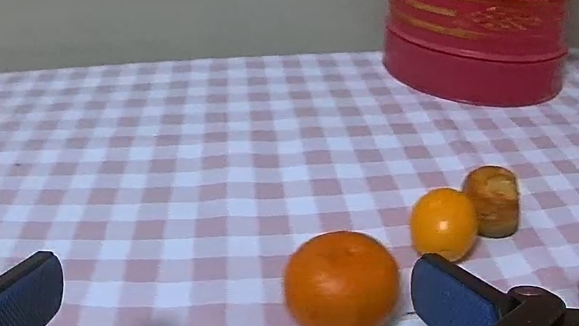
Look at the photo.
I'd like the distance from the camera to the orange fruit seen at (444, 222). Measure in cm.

20.6 cm from the camera.

